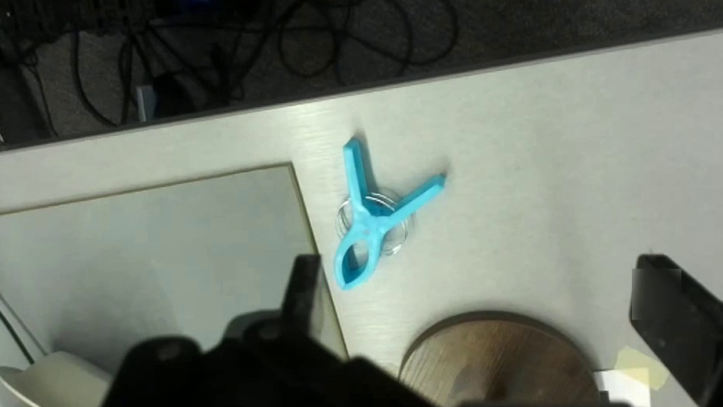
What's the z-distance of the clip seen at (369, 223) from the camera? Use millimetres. 449
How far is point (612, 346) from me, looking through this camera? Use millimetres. 466
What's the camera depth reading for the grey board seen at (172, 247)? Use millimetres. 513
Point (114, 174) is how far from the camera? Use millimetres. 499
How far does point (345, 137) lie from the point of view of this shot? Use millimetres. 446
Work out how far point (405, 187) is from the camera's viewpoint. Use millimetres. 453
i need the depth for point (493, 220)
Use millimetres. 448
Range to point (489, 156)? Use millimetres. 430
